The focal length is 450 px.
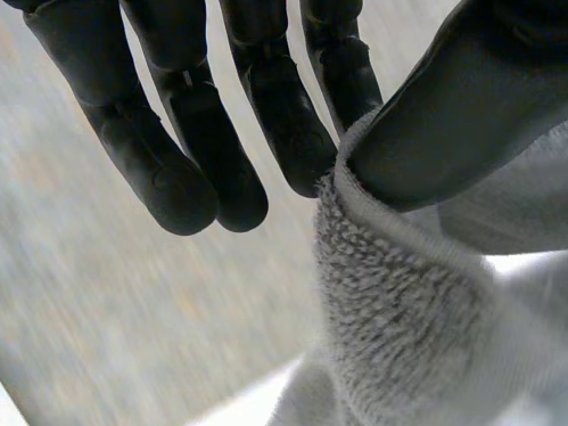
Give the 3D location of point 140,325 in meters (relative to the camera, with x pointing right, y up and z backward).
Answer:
(-0.197, -0.155, -0.620)

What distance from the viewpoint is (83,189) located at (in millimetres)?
618

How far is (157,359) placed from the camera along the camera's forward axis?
2.038 ft

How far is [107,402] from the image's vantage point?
24.07 inches

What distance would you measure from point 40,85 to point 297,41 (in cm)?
35.3

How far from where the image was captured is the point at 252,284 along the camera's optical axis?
639mm

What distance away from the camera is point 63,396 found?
1.986 ft

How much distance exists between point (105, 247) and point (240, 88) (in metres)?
0.289

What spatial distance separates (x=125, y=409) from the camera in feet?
2.013

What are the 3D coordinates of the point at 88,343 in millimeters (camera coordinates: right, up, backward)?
(-265, -177, -611)

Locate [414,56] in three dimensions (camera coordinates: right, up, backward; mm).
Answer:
(200, 238, -681)

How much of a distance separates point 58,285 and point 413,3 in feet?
2.141

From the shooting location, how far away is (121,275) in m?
0.620

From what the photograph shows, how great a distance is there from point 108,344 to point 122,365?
0.111 feet

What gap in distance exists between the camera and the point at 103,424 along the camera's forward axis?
0.609 metres

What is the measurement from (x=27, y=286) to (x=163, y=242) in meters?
0.183

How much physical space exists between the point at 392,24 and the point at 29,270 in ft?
2.036

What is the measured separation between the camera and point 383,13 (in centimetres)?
67.5
